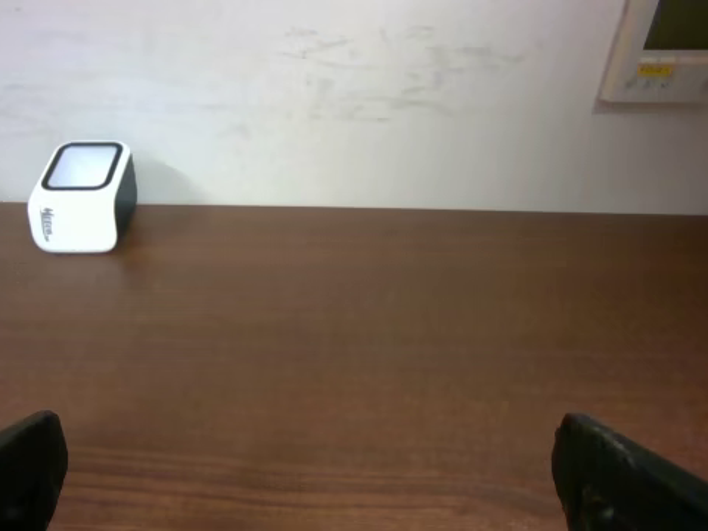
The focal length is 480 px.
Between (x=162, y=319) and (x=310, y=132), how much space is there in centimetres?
30.3

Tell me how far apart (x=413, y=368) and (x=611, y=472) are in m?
0.29

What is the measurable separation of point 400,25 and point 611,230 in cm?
35.6

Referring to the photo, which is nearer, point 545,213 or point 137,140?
point 137,140

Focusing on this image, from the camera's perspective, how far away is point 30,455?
7.8 cm

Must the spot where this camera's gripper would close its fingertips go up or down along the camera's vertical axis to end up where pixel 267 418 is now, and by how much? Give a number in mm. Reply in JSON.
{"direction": "down", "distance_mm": 68}

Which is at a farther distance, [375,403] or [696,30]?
[696,30]

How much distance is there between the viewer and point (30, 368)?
0.34 metres

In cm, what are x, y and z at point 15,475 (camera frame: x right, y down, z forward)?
(-5.7, 3.5, 7.4)

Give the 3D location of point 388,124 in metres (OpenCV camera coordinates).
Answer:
(0.041, -0.172, 0.591)

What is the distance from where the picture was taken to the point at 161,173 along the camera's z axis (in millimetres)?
597

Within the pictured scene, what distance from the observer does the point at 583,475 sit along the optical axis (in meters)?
0.09

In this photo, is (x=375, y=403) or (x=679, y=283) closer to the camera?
(x=375, y=403)

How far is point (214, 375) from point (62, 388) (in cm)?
10.8

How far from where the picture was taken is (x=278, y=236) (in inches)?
21.65

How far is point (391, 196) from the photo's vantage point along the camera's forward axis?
2.100 feet

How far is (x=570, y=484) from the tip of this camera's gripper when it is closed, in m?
0.05

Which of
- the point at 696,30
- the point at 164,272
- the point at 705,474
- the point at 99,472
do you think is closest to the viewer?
the point at 99,472

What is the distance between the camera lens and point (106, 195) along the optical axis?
47.1 centimetres

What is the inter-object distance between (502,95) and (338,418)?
17.48 inches

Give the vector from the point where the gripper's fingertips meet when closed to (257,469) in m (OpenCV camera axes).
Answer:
(-0.048, 0.088, 0.188)

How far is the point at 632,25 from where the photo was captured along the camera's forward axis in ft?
1.83

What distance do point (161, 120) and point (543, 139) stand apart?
473 mm

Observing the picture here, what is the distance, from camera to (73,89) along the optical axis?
0.54 m

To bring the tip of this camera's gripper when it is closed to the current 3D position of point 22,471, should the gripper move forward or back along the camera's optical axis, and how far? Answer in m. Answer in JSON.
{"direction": "back", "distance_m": 0.018}

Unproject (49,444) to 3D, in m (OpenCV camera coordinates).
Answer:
(-0.058, 0.034, 0.085)

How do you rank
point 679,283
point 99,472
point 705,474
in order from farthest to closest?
point 679,283, point 705,474, point 99,472
